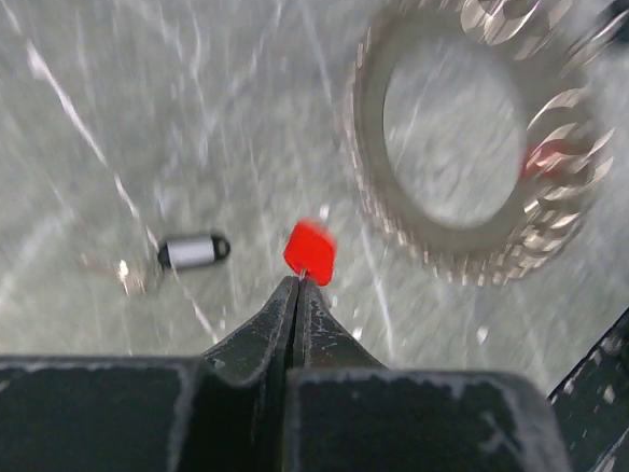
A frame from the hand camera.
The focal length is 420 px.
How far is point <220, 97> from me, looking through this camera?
0.328 meters

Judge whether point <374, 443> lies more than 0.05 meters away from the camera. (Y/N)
N

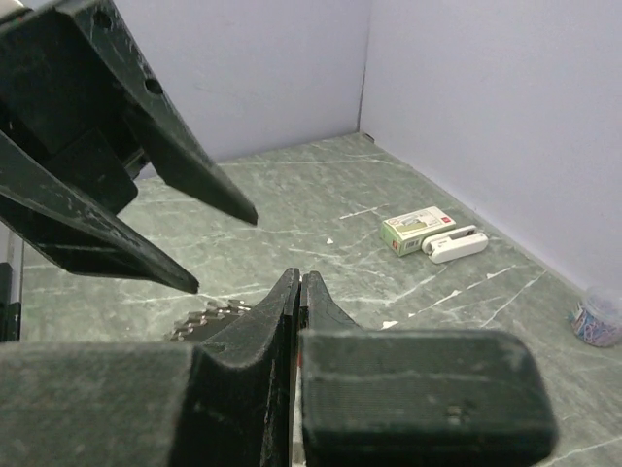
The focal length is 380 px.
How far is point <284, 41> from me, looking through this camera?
0.759 meters

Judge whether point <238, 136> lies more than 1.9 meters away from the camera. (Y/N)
N

